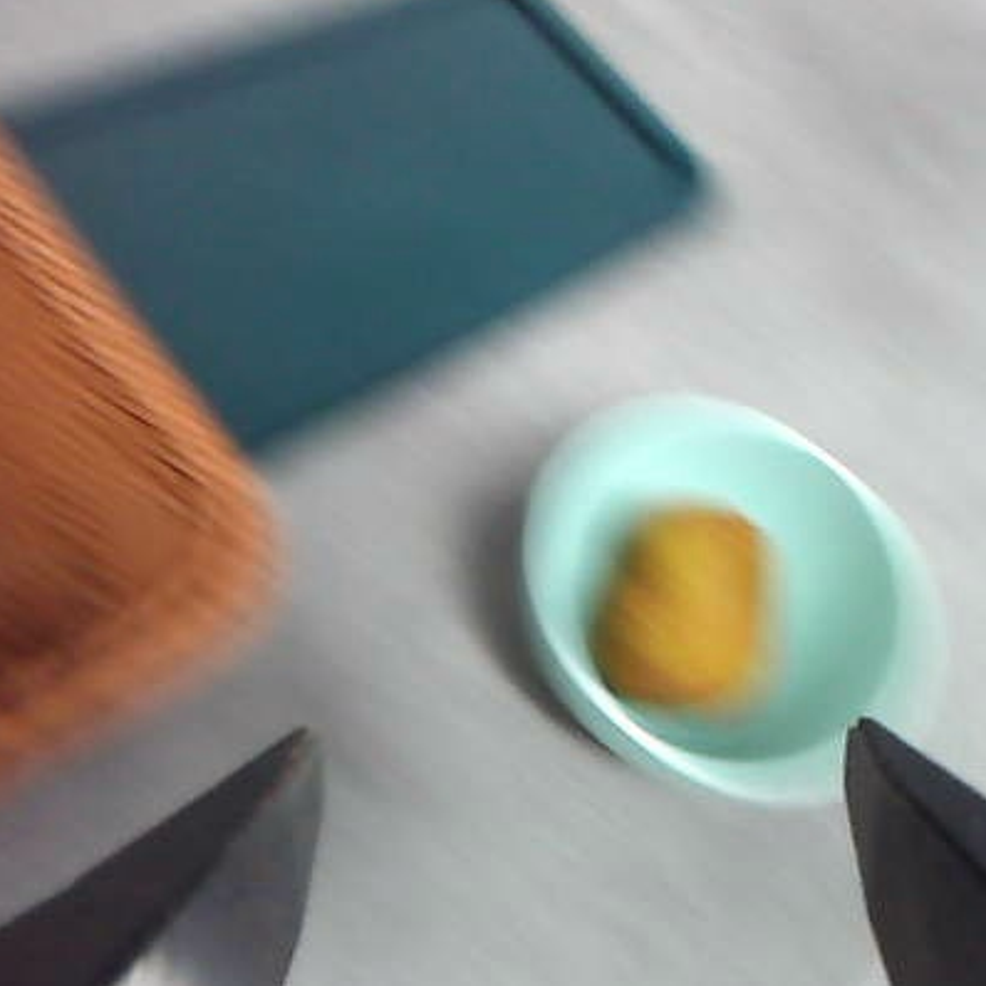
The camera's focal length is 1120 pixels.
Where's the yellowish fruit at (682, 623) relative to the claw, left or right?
right

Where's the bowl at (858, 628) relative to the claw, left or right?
right

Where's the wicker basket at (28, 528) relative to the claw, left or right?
left

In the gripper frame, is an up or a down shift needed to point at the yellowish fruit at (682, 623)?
down

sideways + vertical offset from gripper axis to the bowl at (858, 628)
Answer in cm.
right by 8.4 centimeters / down by 9.5 centimeters

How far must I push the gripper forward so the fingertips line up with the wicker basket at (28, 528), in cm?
about 18.6 centimeters

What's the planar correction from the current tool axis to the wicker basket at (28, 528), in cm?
left by 15.7 centimeters / down by 5.1 centimeters

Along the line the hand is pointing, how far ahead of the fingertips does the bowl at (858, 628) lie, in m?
about 0.212 meters

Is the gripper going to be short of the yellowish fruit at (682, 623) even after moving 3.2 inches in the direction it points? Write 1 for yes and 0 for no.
1

